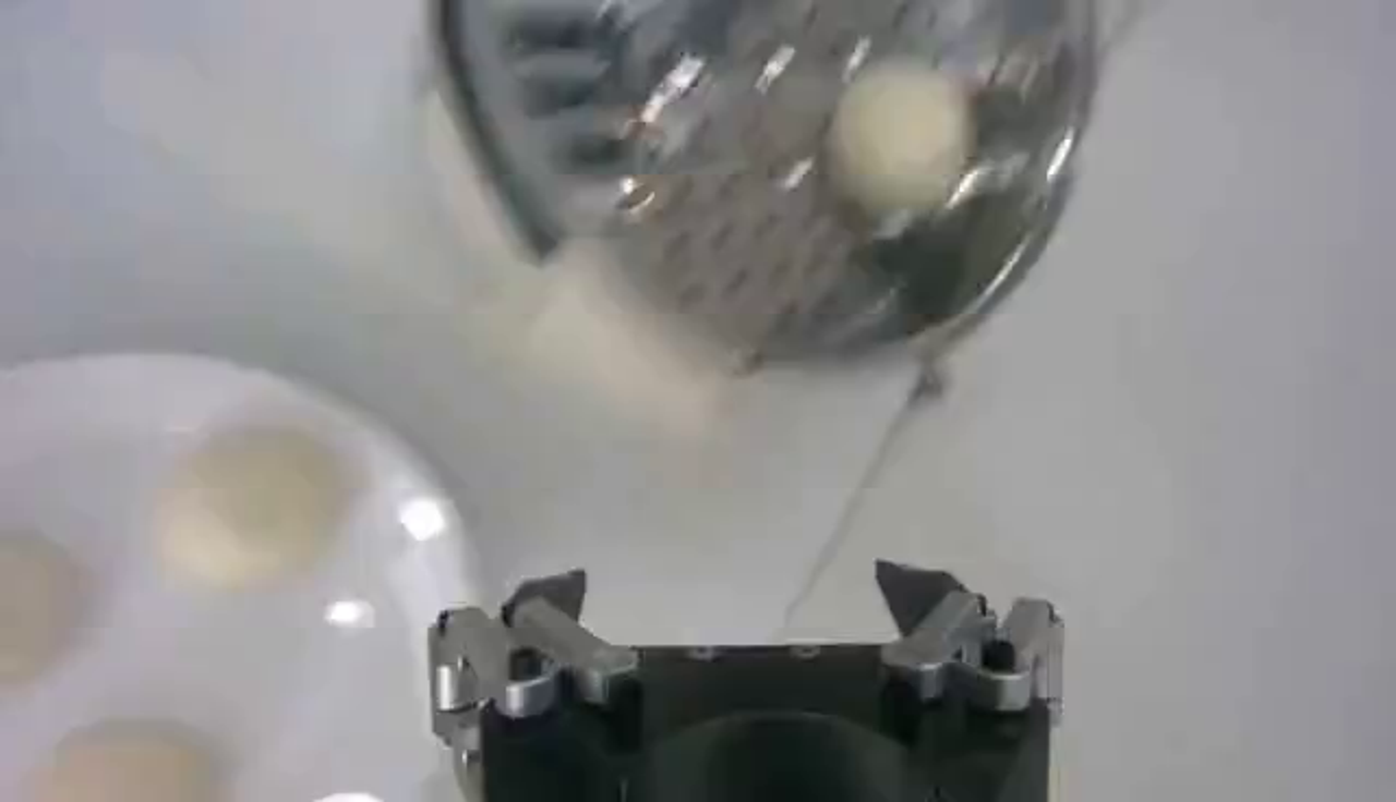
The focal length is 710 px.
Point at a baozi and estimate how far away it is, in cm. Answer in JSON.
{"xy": [899, 127], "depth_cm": 33.4}
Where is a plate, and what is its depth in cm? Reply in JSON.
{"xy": [129, 412], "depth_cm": 33.9}
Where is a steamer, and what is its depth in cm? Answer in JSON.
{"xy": [720, 199], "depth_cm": 33.3}
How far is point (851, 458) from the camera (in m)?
0.567
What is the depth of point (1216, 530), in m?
0.783
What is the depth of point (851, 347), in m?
0.343
